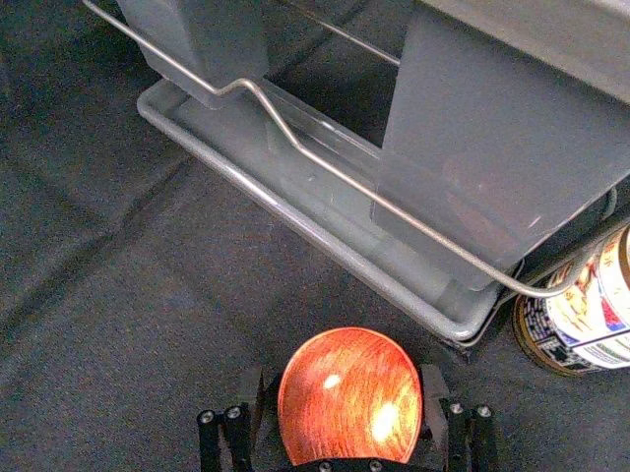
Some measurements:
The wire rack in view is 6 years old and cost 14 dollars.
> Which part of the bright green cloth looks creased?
The cloth is dark grey, not green.
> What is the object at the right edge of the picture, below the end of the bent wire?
It is a can with a colourful printed label.
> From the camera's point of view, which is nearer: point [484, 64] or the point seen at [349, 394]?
point [484, 64]
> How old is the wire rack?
The wire rack is 6 years old.
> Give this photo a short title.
Gripper at a round object by a wire rack
